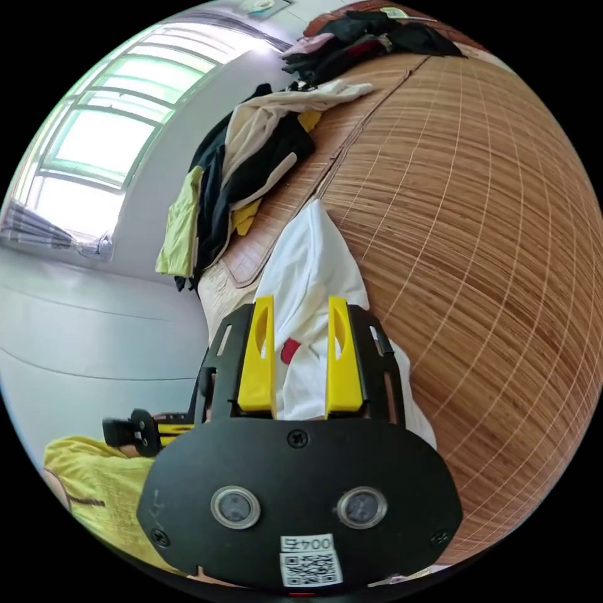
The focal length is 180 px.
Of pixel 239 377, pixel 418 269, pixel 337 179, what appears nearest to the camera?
pixel 239 377

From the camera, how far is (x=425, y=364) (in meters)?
0.154

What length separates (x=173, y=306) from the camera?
128.6 cm

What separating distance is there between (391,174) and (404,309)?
0.685 feet

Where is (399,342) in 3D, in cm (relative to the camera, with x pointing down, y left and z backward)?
(3.8, -10.8, -17.6)

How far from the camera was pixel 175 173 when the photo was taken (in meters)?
0.912

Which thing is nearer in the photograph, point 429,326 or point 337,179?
point 429,326

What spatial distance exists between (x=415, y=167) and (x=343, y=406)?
31.5cm

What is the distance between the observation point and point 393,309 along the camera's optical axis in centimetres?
18.6

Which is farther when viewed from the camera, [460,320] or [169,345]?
[169,345]

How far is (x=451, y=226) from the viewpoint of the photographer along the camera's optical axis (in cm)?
15.2

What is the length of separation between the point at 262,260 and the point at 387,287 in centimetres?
24.8

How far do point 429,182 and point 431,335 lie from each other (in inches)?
8.08

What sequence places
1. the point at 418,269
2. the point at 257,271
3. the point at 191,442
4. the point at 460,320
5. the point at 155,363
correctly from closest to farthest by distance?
the point at 191,442
the point at 460,320
the point at 418,269
the point at 257,271
the point at 155,363

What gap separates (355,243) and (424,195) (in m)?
0.121

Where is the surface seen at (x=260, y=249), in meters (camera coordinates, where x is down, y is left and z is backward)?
(-0.126, 0.089, -0.362)

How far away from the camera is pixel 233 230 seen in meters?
0.441

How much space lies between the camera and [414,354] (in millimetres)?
164

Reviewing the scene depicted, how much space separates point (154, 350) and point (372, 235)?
1.198 meters

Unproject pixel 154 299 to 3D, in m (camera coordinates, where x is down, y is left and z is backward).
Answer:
(-0.073, 1.274, -1.198)

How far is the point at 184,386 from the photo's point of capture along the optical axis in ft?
2.465

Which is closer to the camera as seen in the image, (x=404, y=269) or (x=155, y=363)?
(x=404, y=269)

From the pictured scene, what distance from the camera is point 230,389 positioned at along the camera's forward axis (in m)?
0.064
